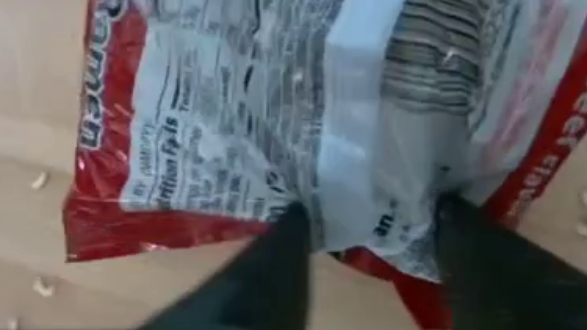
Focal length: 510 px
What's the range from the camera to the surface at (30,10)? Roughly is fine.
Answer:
around 15 cm
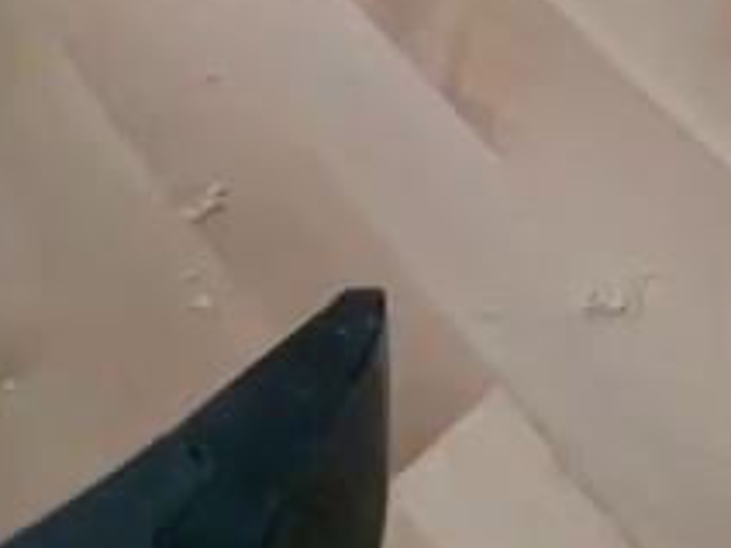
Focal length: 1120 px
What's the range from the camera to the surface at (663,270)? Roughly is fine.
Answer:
around 33 cm
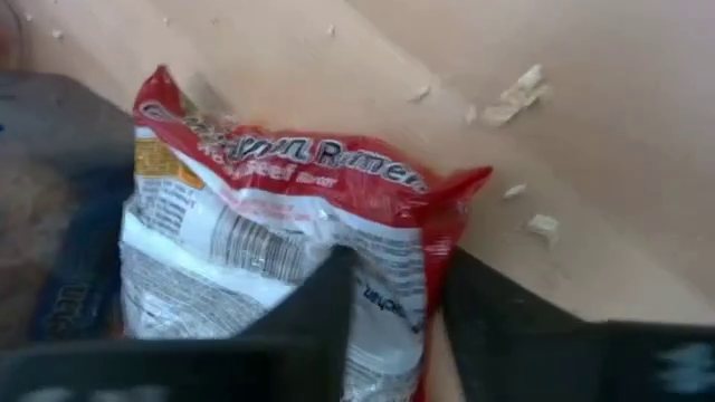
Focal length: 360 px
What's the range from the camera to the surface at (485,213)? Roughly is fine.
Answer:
around 11 cm
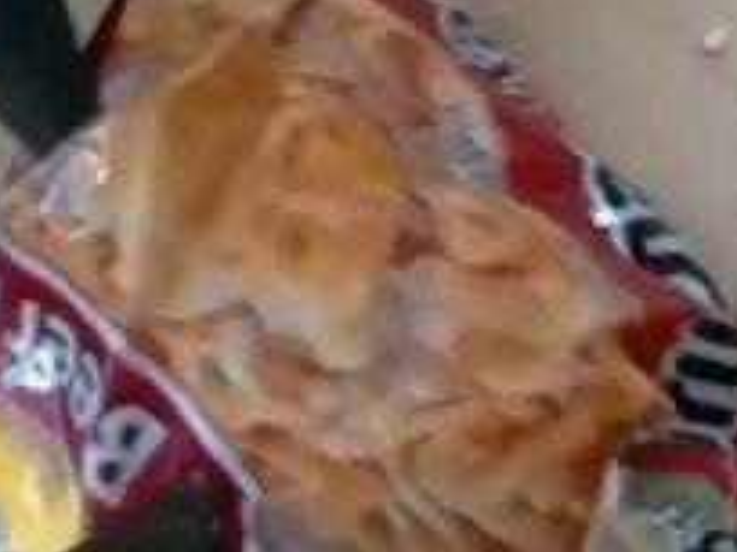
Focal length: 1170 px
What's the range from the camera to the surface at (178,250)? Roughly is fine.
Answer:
around 11 cm
